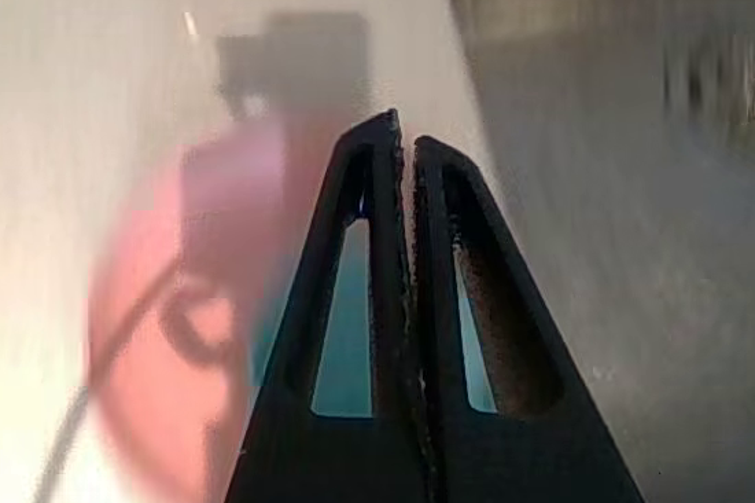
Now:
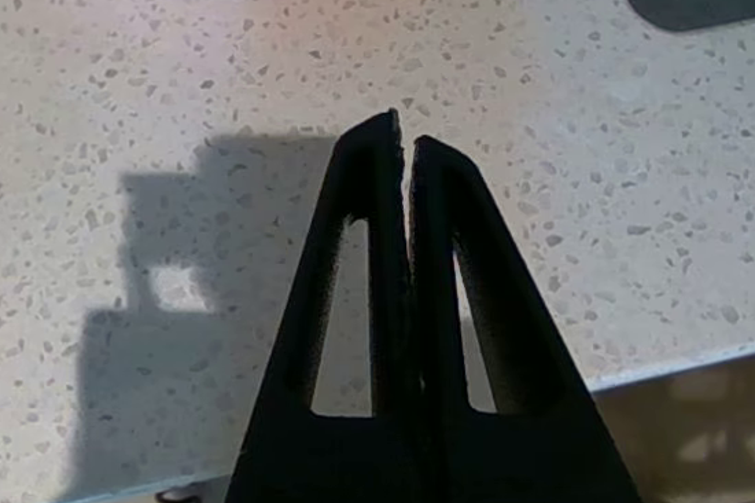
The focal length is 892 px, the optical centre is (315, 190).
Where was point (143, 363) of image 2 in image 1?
out of view
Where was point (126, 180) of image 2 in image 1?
out of view
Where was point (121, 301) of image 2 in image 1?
out of view
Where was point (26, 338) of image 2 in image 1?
out of view
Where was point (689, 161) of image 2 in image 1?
out of view
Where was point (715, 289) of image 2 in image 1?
out of view
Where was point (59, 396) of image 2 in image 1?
out of view
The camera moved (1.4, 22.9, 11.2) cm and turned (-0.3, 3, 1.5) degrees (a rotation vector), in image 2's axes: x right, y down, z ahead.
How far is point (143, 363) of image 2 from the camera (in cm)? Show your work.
Same point in image 1: out of view, so can't triangulate
Depth ≈ 25.4 cm
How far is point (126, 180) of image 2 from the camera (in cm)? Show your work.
Same point in image 1: out of view, so can't triangulate
Depth ≈ 27.0 cm
